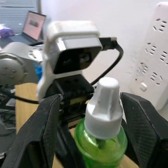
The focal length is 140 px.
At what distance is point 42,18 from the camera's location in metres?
0.925

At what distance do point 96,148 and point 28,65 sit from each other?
0.158 meters

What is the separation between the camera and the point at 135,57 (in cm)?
31.2

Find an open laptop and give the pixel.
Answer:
(34, 24)

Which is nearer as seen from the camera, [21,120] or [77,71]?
[77,71]

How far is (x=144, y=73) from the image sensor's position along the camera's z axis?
0.868 ft

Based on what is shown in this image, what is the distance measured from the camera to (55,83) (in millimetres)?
144

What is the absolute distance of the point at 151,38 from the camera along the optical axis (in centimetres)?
23.9

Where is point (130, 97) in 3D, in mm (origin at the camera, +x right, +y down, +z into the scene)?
(28, 8, 82)

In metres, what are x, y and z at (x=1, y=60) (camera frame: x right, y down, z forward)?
(-0.120, -0.035, 0.193)

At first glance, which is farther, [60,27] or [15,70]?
[15,70]

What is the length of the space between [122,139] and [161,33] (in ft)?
0.640

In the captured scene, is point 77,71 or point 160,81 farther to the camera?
point 160,81

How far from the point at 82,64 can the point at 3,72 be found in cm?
13.5

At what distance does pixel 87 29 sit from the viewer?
117mm

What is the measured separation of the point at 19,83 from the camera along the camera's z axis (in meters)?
0.219

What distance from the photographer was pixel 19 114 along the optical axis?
1.521 ft

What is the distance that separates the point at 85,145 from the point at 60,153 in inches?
0.77
